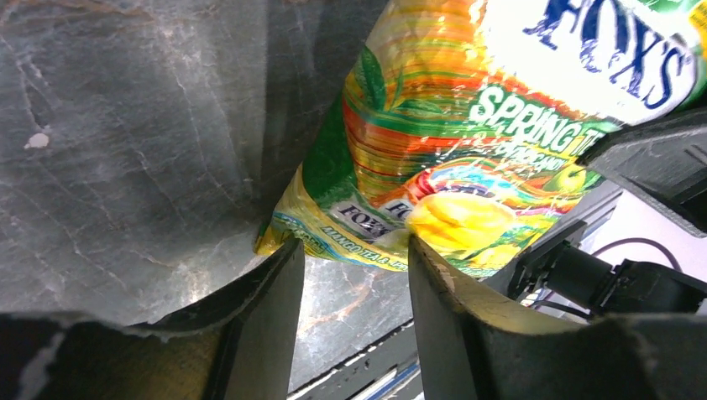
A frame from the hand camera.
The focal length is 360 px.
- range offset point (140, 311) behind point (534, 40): 4 cm.
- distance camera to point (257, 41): 11 cm.
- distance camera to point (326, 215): 13 cm.
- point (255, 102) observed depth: 12 cm.
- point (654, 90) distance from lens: 11 cm.
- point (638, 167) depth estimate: 13 cm.
